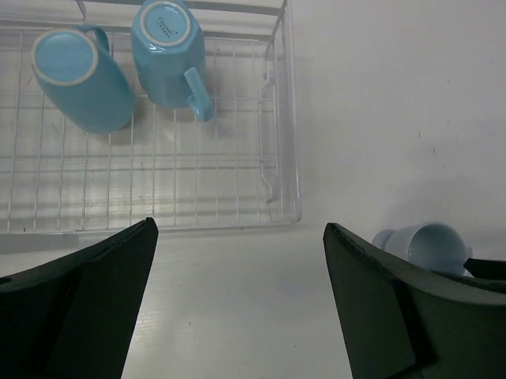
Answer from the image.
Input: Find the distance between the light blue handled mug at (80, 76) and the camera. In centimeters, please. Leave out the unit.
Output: 27.9
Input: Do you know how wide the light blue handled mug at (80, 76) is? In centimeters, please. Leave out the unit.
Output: 7.3
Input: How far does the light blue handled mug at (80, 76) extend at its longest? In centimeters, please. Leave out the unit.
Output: 11.8
